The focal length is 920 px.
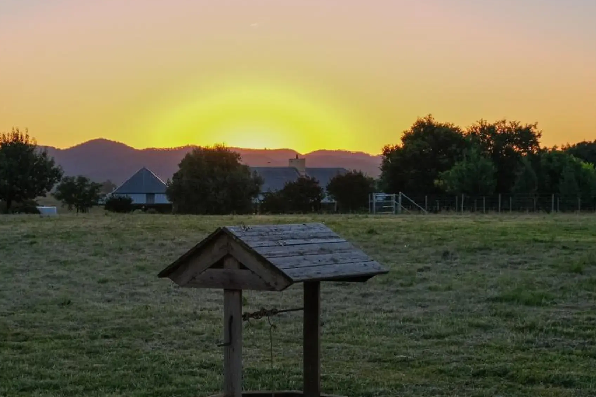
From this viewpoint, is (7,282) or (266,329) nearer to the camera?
(266,329)

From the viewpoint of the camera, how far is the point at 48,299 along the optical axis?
54.6 ft

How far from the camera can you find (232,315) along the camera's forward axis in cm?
634

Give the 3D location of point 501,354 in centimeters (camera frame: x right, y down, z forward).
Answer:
(252, 195, 1170)

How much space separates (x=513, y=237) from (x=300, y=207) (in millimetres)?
38574

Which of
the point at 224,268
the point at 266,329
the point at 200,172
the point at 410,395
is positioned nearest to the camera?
the point at 224,268

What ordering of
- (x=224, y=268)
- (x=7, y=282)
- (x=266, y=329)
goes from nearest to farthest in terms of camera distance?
(x=224, y=268), (x=266, y=329), (x=7, y=282)

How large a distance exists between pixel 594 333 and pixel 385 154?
2680 inches

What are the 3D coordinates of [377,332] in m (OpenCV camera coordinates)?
(1.15, 1.95, 13.55)

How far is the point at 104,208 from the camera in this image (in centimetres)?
6460

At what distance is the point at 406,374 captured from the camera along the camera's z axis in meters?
10.8

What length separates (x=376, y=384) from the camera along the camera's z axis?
1025cm

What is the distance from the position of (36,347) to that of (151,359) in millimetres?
1891

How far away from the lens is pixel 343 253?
700 centimetres

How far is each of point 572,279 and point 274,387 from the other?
29.4 feet

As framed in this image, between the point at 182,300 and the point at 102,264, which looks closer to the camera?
the point at 182,300

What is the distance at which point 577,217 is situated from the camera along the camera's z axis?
114 ft

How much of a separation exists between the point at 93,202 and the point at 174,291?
55.6 meters

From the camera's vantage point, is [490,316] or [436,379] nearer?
[436,379]

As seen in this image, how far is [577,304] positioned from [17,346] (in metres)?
8.76

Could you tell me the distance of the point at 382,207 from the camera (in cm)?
5975

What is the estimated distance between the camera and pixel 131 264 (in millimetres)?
20922

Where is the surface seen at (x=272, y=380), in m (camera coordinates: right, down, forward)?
(-0.26, 1.86, 9.37)
